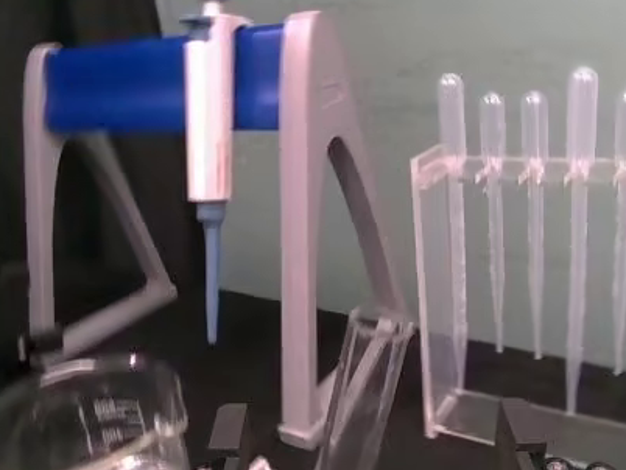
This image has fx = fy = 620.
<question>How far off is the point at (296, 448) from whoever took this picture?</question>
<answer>42.0 centimetres.</answer>
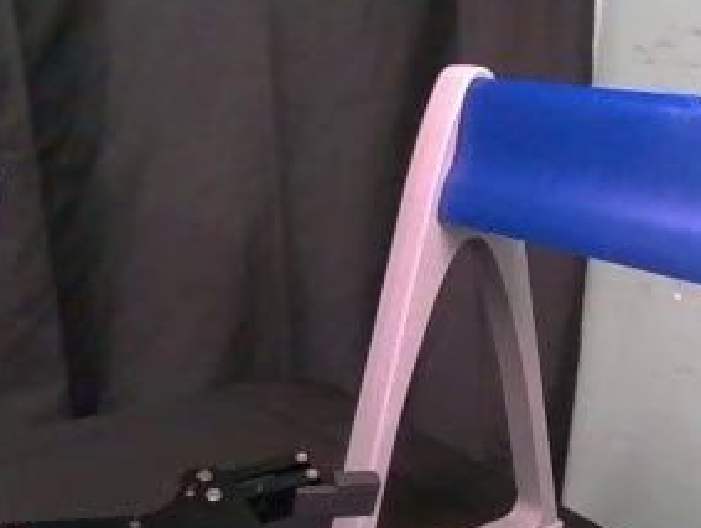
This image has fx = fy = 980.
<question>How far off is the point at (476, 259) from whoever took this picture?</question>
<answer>51.3 centimetres.</answer>
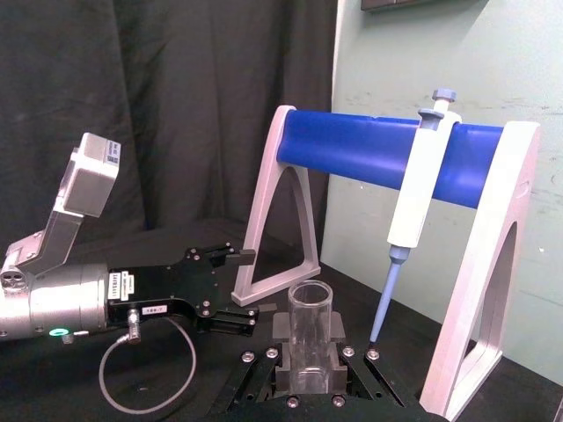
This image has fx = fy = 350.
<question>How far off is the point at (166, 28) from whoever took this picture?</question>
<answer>67.2 centimetres.</answer>
